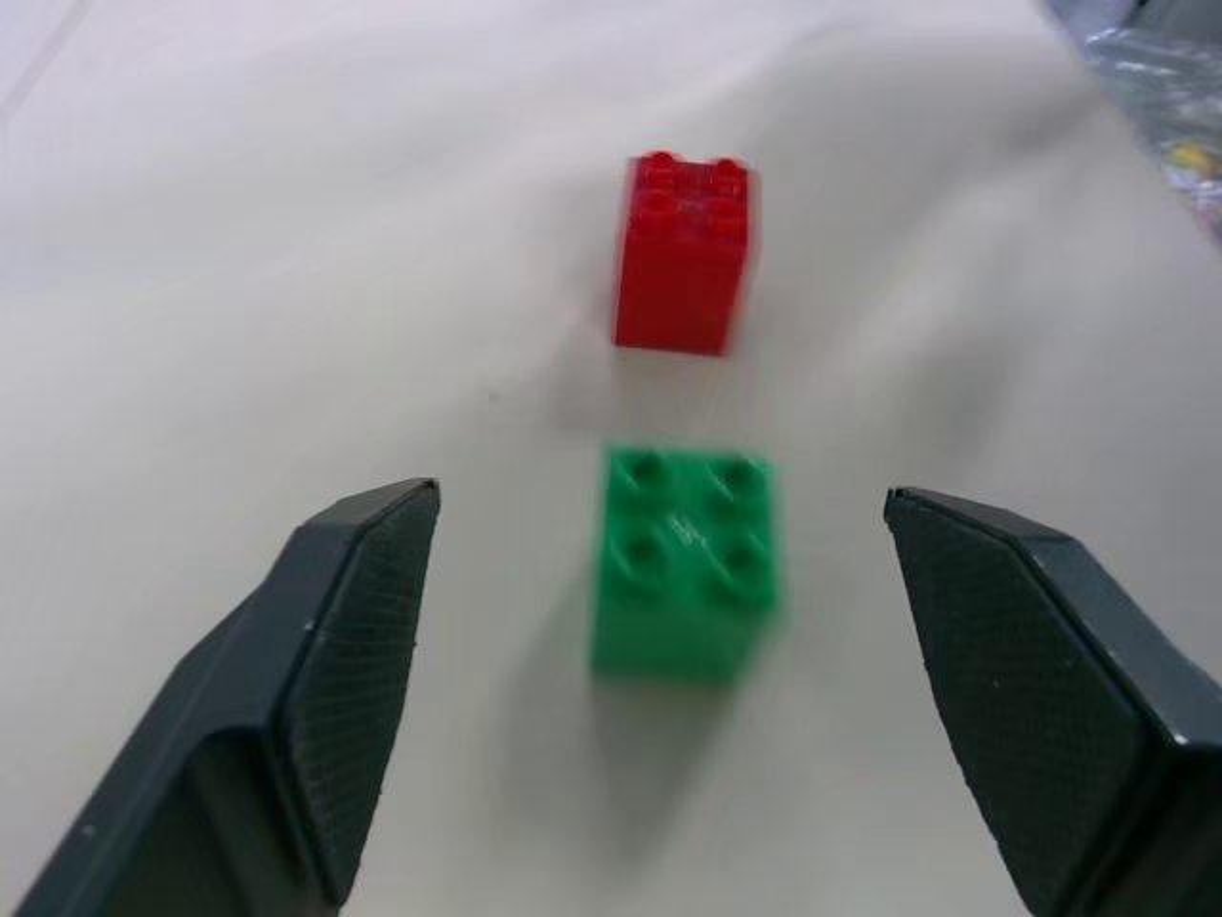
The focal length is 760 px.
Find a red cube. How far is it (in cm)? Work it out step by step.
Location: (684, 253)
Endpoints: (674, 349), (695, 163)
Span in the image = sqrt((695 - 674)^2 + (349 - 163)^2) = 187 px
True span ≈ 4.8 cm
Depth = focal length * true span / span in the image = 760 * 4.8 / 187 = 19.5 cm
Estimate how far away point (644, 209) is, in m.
0.18
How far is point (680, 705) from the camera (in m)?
0.14
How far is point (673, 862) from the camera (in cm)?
12.5
